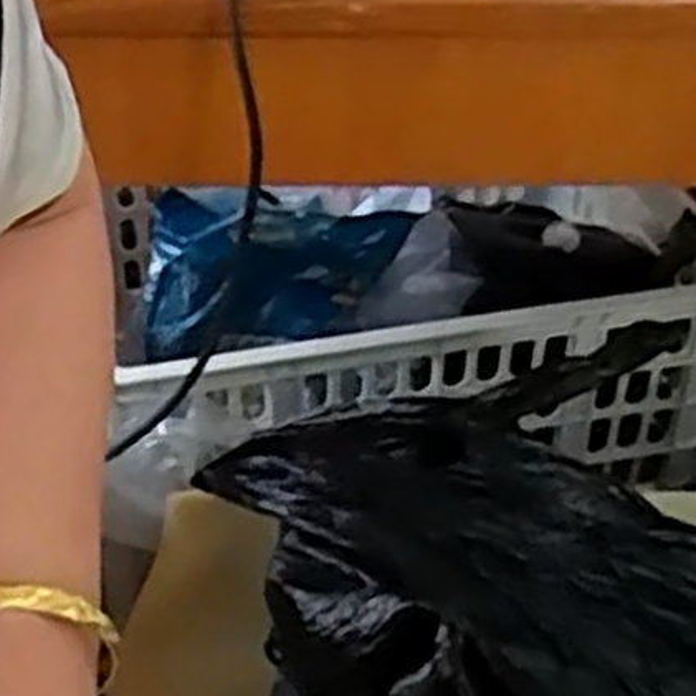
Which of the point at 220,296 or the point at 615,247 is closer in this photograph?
the point at 220,296

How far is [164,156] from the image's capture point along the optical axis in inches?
23.94

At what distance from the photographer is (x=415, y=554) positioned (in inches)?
27.65

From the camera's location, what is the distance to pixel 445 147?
2.061 feet

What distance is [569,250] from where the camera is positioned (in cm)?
100.0

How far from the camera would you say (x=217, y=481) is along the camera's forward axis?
785 mm

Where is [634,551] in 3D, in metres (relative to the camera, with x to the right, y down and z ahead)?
(0.160, 0.114, 0.721)

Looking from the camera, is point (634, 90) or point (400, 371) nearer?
point (634, 90)

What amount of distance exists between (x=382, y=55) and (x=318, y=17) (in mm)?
61

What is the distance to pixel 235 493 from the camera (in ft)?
2.519

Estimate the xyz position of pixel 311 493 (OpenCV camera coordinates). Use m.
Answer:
(-0.021, 0.084, 0.731)

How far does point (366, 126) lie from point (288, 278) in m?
0.296

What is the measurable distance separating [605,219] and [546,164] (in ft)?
1.639

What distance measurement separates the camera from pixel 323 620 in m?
0.619

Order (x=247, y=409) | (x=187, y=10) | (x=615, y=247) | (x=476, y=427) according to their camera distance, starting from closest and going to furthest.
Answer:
1. (x=187, y=10)
2. (x=476, y=427)
3. (x=247, y=409)
4. (x=615, y=247)

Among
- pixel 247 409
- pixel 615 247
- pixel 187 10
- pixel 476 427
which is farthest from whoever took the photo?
pixel 615 247

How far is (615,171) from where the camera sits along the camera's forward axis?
2.070 feet

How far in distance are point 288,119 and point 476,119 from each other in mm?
93

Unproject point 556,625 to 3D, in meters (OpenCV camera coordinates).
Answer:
(0.118, 0.157, 0.727)

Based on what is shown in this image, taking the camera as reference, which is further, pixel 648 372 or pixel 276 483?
pixel 648 372

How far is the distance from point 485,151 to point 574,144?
0.043 meters

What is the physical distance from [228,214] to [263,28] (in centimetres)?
32.9

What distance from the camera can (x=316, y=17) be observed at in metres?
0.561
